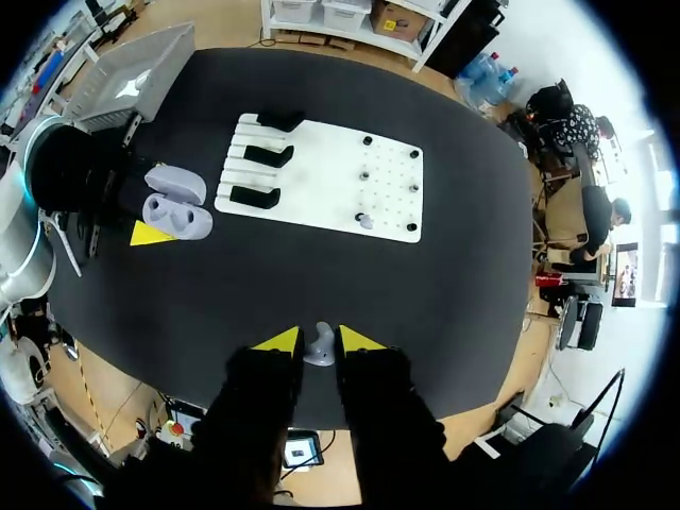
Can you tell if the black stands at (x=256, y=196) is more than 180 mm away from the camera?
Yes.
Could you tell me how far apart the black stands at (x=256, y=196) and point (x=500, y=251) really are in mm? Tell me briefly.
Point (x=500, y=251) lies at a distance from the black stands at (x=256, y=196) of about 447 mm.
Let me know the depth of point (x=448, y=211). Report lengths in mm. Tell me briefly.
Looking through the camera, point (x=448, y=211) is about 331 mm away.
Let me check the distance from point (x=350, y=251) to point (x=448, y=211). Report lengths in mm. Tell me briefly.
From point (x=350, y=251) to point (x=448, y=211) it is 184 mm.
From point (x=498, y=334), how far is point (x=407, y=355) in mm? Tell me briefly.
The segment joining point (x=498, y=334) and point (x=407, y=355) has a length of 236 mm.
